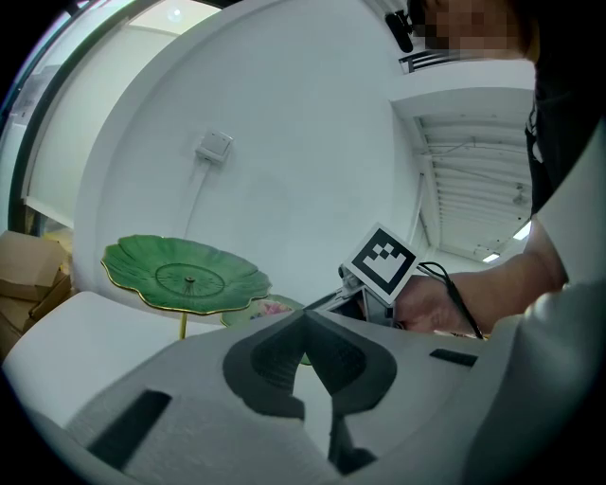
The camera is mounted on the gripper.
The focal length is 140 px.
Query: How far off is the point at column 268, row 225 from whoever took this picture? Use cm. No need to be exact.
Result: 51
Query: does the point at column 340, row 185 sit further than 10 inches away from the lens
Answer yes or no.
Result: yes
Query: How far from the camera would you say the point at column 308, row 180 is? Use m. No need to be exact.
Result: 0.56
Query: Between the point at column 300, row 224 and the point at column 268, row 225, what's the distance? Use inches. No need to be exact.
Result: 6
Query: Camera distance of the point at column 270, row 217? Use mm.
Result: 506
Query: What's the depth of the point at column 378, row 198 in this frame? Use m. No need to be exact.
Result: 0.90
